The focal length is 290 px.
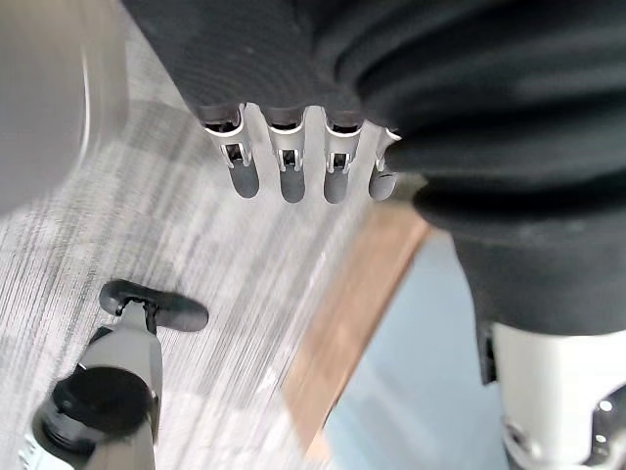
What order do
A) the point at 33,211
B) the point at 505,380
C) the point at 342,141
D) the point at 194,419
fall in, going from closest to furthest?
the point at 505,380 < the point at 342,141 < the point at 33,211 < the point at 194,419

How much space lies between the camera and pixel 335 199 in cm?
19.0

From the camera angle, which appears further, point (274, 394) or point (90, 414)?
point (274, 394)

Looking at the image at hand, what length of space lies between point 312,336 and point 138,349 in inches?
14.92

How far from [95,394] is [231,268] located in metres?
0.35

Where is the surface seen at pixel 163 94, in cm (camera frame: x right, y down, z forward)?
(-27.1, -25.6, 50.6)

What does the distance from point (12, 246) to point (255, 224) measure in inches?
15.98

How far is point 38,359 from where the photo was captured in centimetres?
55.0

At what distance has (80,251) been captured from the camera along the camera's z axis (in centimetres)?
52.9

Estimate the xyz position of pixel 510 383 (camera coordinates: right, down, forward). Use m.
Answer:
(0.038, 0.028, 0.061)

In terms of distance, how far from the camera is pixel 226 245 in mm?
608

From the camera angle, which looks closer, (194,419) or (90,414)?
(90,414)

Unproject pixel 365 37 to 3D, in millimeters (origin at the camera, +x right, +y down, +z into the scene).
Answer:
(7, -34, 48)

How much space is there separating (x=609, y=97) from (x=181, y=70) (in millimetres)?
76

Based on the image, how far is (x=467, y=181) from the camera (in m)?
0.06

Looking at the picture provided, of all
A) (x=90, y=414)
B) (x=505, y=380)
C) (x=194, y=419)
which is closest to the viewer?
(x=505, y=380)

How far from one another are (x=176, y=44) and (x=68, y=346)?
718 mm

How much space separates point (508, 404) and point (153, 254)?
622mm

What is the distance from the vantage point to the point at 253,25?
0.170 feet

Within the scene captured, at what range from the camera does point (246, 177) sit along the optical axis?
0.524 ft

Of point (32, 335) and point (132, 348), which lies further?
point (32, 335)

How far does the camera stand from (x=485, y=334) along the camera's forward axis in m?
0.06

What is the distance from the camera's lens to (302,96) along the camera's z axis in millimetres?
71
